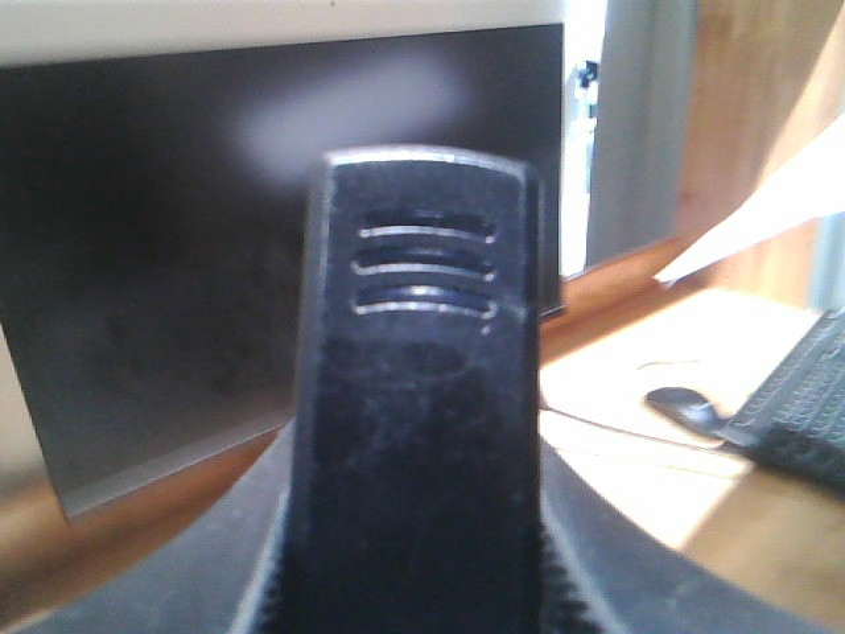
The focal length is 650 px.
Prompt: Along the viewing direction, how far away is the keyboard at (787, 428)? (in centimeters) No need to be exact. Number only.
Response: 69

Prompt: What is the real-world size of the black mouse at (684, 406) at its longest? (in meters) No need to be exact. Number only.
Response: 0.09

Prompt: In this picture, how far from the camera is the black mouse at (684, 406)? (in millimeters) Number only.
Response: 772

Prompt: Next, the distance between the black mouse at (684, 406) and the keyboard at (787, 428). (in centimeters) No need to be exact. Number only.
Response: 11

